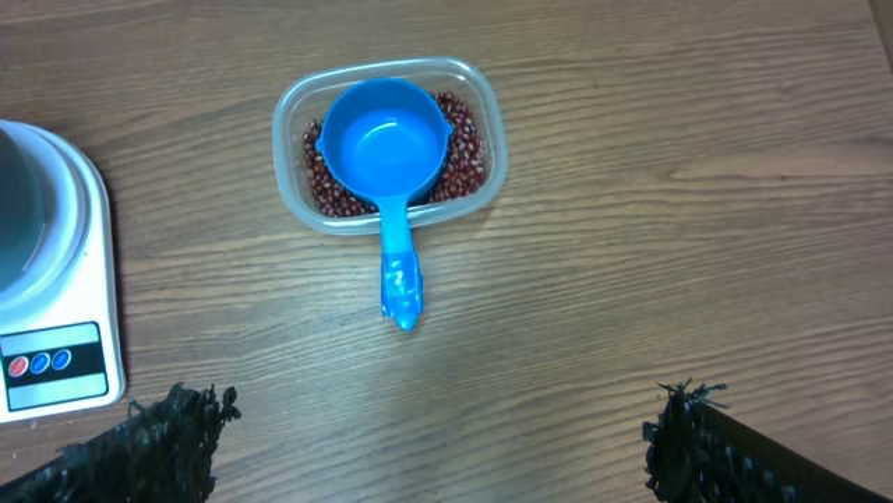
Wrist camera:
[request] Is the small blue scoop at [383, 144] left or right of the robot hand?
[reply] left
[request] Along the approach axis only, how far from the fingertips to the bowl at [441, 74] (m)? A rough figure will do. Just the number.
[reply] 0.29
[request] Up-down offset from the TCP line to the bowl at [441, 74], per the wrist camera (m)? A rough figure will do. Just the number. Count up as positive.
[reply] +0.05
